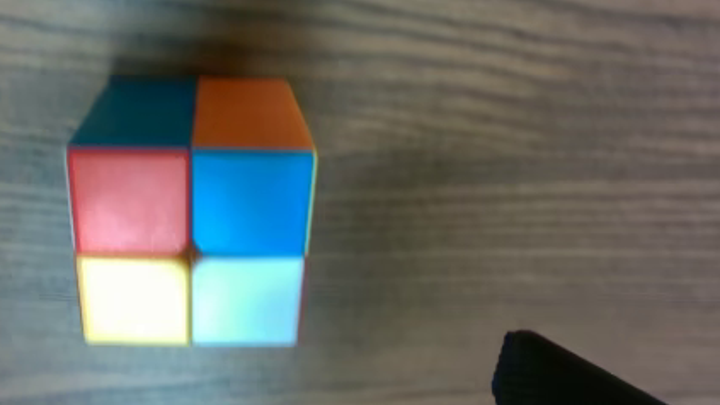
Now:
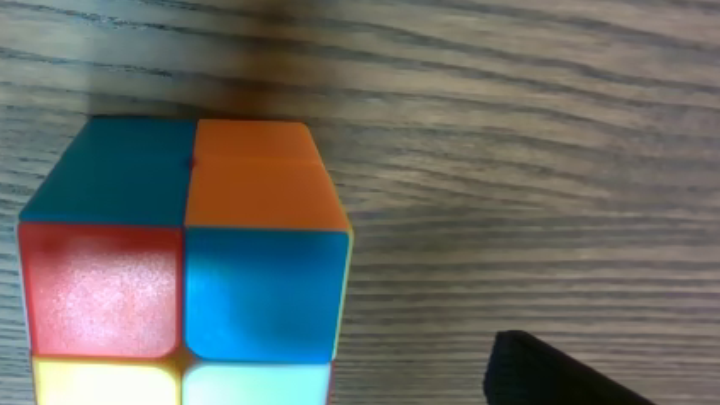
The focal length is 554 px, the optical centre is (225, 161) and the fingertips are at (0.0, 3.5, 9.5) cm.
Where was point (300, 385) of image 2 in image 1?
[280, 273]
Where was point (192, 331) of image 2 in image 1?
[198, 232]
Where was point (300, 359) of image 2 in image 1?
[279, 252]
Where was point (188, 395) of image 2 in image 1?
[195, 283]
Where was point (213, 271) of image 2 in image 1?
[213, 185]
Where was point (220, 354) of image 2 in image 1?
[219, 249]
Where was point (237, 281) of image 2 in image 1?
[231, 192]
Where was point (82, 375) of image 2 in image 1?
[115, 268]
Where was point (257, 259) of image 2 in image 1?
[245, 174]
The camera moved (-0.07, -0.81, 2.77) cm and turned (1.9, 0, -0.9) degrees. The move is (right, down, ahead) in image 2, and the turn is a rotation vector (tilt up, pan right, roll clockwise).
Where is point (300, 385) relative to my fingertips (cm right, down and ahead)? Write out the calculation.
Match in image 1: (280, 273)
Lens distortion: small
With the camera's turn undone = (280, 273) rotated by (-1.9, 0, 0.9) degrees = (278, 293)
Disparity in y = 293 − 385 = -92 px
Pixels from centre = 293 − 161 = 132 px
Depth = (focal length × move down − pixels from centre × move ahead) / disparity = (554 × (-0.81) − 132 × 2.77) / (-92) = (-448.74 − 365.64) / (-92) = -814.38 / (-92) = 8.9 cm
Right of the camera = (x − centre x) × depth / focal length = (300 − 225) × 8.9 / 554 = 1.2 cm
Down from the camera = (y − centre y) × depth / focal length = (385 − 161) × 8.9 / 554 = 3.6 cm
Offset = (right, down, depth) − fingertips = (1.2, 3.6, 8.9) − (0.0, 3.5, 9.5) = (1.2, 0.1, -0.6) cm
Between the fingers? yes
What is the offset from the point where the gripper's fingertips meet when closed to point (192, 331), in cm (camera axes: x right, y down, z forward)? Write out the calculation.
Match in image 1: (198, 232)
Lens distortion: small
With the camera's turn undone = (198, 232) rotated by (-1.9, 0, 0.9) degrees = (197, 250)
Disparity in y = 250 − 331 = -81 px
Pixels from centre = 250 − 161 = 89 px
Depth = (focal length × move down − pixels from centre × move ahead) / disparity = (554 × (-0.81) − 89 × 2.77) / (-81) = (-448.74 − 246.53) / (-81) = -695.27 / (-81) = 8.6 cm
Right of the camera = (x − centre x) × depth / focal length = (192 − 225) × 8.6 / 554 = -0.5 cm
Down from the camera = (y − centre y) × depth / focal length = (331 − 161) × 8.6 / 554 = 2.6 cm
Offset = (right, down, depth) − fingertips = (-0.5, 2.6, 8.6) − (0.0, 3.5, 9.5) = (-0.5, -0.9, -0.9) cm
Between the fingers? maybe
